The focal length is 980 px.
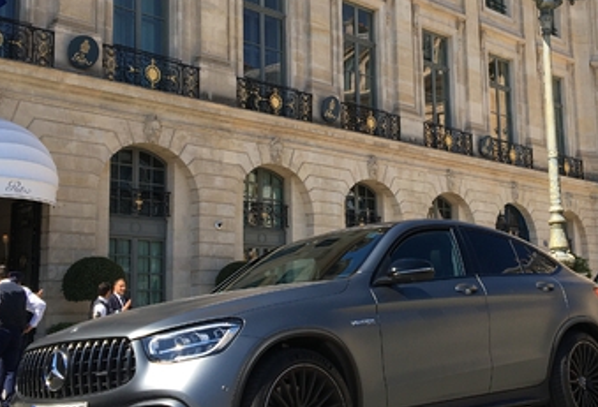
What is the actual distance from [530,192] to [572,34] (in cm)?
823

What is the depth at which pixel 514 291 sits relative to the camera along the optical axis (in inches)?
291

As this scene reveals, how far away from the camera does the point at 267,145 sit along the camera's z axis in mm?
21660

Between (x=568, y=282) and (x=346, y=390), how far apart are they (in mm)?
2837

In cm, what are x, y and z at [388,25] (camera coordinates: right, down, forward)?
(242, -480, 2631)

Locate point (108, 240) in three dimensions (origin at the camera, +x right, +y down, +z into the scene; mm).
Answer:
(-3533, 686, 18834)

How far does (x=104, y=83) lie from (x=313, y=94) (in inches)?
247

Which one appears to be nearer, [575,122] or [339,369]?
[339,369]

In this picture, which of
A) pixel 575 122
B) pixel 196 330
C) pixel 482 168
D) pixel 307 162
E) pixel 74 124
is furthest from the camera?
pixel 575 122

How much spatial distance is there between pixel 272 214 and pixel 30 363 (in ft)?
53.1

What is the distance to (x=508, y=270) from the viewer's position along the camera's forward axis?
7638 mm

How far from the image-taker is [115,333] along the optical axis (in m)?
5.72

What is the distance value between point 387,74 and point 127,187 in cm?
916

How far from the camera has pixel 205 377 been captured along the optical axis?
5.45m

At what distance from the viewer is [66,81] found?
17857 millimetres

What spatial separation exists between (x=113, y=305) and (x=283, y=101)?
8.89 m

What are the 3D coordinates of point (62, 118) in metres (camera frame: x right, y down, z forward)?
(-4.17, -1.51, 17.93)

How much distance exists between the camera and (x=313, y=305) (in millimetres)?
5999

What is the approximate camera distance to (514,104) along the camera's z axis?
103ft

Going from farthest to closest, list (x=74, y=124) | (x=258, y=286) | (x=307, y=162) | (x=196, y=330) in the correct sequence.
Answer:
(x=307, y=162) > (x=74, y=124) > (x=258, y=286) > (x=196, y=330)

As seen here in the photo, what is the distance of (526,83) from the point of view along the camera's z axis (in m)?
31.7

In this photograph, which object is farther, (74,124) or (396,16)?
(396,16)
